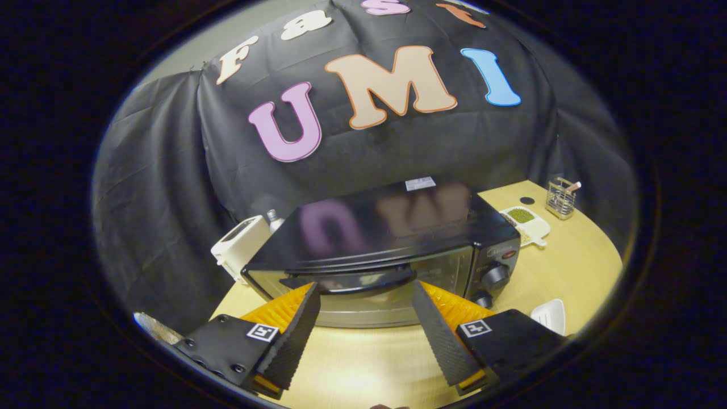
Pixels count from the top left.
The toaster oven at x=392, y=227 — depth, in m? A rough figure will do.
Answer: 0.20 meters, roughly.
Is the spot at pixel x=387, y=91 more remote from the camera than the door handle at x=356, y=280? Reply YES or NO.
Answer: YES
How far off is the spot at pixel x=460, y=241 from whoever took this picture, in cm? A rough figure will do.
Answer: Depth: 14 centimeters.
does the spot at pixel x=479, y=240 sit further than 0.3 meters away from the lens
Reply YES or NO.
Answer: NO
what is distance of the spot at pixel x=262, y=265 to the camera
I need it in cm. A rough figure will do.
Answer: Estimated at 19 centimeters.
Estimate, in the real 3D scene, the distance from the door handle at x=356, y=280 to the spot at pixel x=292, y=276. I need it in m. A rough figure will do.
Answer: Looks like 0.07 meters.
